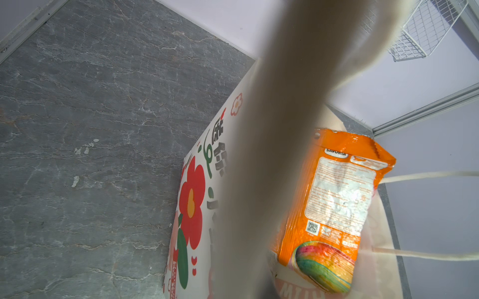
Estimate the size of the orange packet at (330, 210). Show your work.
True size ~ 14.4 cm
Endpoints: (306, 279), (358, 135)
Size in pixels = sqrt((358 - 306)**2 + (279 - 135)**2) = 153 px
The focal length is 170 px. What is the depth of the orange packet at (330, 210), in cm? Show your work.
Distance from the camera = focal length * true size / size in pixels = 170 * 14.4 / 153 = 16.0 cm
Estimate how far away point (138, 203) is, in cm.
29.3
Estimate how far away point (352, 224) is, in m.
0.16
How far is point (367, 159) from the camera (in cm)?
16.3
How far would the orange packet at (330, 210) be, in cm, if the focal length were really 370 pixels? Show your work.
Distance from the camera = focal length * true size / size in pixels = 370 * 14.4 / 153 = 34.8 cm
